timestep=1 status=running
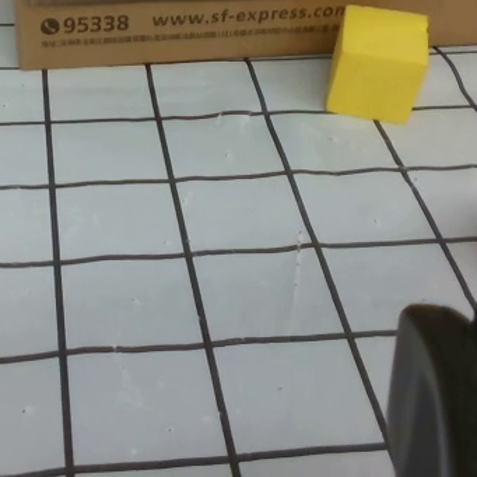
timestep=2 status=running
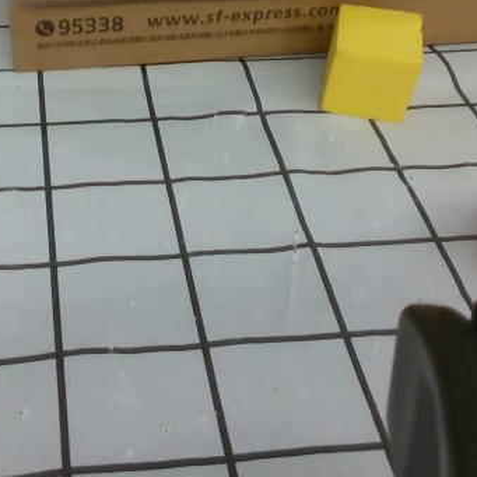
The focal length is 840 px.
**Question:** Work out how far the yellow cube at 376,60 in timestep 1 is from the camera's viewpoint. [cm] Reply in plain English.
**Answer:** I'd say 35.4 centimetres.

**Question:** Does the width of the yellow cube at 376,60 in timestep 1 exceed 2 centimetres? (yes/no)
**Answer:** Yes.

